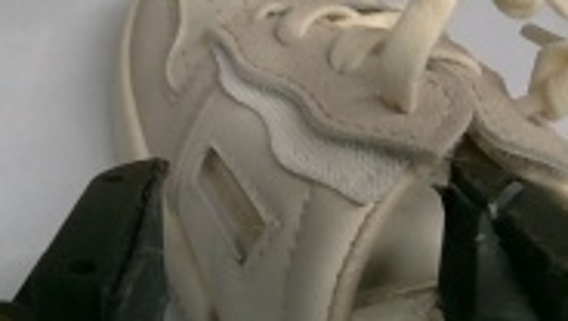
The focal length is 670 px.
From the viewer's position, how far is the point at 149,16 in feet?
0.541

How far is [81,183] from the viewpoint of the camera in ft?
0.507

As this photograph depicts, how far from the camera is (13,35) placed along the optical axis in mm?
172

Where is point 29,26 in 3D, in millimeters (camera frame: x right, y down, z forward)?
(-68, -36, 175)

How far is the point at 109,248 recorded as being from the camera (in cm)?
7.8

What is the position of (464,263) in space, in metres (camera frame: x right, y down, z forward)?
(0.025, 0.015, 0.095)

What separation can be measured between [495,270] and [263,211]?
0.032 meters

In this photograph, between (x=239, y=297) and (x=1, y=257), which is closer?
(x=239, y=297)

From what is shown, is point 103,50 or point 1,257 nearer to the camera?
point 1,257

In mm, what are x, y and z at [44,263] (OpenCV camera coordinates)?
(-27, 12, 74)

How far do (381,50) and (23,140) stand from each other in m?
0.093

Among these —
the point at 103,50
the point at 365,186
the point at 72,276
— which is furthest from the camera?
the point at 103,50

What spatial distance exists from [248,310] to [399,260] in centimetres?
3.0

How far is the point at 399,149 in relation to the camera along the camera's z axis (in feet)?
0.308

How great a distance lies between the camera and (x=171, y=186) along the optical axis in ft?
0.410

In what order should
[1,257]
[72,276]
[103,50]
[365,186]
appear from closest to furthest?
[72,276], [365,186], [1,257], [103,50]

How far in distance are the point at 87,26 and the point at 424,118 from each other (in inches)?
4.57

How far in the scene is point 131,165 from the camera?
101 millimetres

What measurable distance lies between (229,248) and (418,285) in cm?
3.5

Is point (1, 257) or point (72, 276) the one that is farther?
point (1, 257)

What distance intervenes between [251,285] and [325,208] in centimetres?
1.6

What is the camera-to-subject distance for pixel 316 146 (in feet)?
0.315

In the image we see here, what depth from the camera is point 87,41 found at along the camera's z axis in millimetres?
178
